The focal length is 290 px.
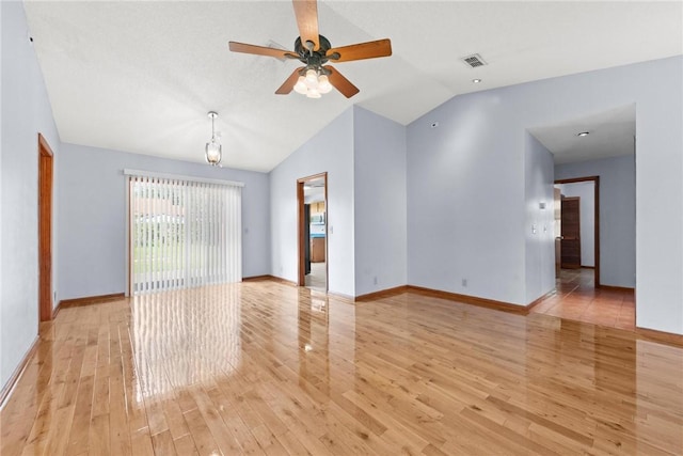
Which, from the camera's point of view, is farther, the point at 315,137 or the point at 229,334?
the point at 315,137

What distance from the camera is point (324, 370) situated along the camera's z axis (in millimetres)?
2443

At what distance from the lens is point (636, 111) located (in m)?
3.29

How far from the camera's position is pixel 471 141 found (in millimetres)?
4645

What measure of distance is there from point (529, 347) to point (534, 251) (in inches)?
79.1

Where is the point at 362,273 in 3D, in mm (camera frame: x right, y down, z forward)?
(345, 761, 4730)

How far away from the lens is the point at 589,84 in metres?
3.58

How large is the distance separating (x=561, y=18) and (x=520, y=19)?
0.36 m

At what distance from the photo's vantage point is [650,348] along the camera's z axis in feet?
9.35

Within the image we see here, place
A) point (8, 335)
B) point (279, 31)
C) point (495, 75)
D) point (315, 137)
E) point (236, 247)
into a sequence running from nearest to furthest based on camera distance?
point (8, 335)
point (279, 31)
point (495, 75)
point (315, 137)
point (236, 247)

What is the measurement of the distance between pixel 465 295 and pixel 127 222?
5999mm

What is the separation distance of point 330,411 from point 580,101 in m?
4.58

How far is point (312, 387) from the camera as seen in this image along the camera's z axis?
2.18 meters

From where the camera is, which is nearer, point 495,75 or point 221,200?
point 495,75

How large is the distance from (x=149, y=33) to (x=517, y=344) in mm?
4846

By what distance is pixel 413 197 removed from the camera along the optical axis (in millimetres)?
5438

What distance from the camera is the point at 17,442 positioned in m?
1.62

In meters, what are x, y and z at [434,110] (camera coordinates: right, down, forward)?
(1.66, -2.09, 5.07)

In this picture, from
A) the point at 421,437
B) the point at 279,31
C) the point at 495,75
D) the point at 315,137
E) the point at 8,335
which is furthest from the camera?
the point at 315,137

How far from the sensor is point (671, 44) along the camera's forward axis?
2904mm

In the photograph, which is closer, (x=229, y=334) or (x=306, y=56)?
(x=306, y=56)

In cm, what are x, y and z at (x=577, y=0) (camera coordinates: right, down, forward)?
(202, -194, 244)

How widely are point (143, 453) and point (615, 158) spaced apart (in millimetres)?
7897
